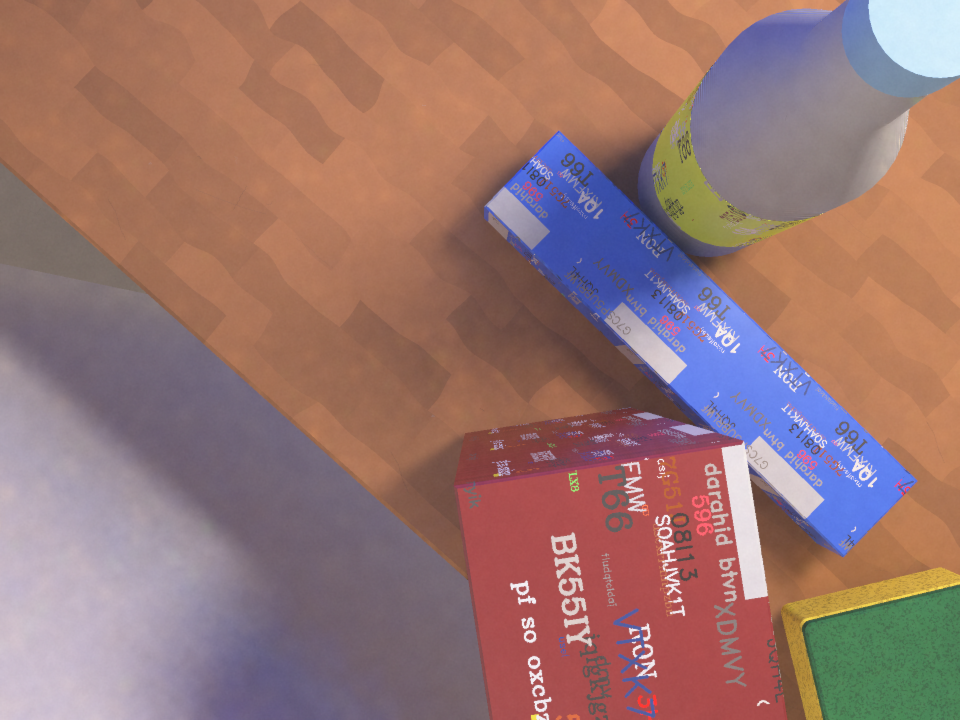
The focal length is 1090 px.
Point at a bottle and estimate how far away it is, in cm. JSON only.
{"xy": [795, 120], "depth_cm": 28.6}
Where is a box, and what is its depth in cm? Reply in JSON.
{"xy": [616, 571], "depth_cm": 26.0}
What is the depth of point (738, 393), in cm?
42.4
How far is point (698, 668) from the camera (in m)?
0.260
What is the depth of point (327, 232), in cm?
45.9
